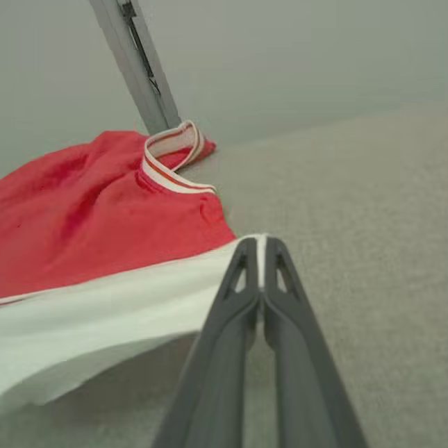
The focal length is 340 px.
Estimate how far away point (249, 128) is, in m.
0.627
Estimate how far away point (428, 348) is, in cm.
14.0
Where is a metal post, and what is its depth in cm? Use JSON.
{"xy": [131, 52], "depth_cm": 54.5}
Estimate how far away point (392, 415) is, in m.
0.124
